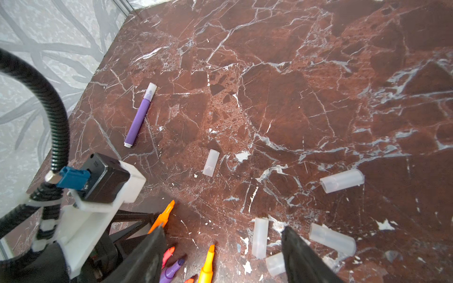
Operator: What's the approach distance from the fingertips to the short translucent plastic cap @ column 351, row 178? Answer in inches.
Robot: 2.7in
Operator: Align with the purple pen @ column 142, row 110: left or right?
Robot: Left
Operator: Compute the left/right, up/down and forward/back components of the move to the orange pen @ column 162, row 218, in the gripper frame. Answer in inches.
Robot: 3.4in left; 4.3in down; 3.9in forward
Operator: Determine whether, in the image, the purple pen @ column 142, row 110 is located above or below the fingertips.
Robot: Above
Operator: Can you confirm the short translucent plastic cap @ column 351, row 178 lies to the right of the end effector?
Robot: Yes
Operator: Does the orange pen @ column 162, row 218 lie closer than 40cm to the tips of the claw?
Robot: Yes
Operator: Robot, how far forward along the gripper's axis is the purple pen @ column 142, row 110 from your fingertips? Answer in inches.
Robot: 10.2in
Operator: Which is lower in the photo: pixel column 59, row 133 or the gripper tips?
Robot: The gripper tips
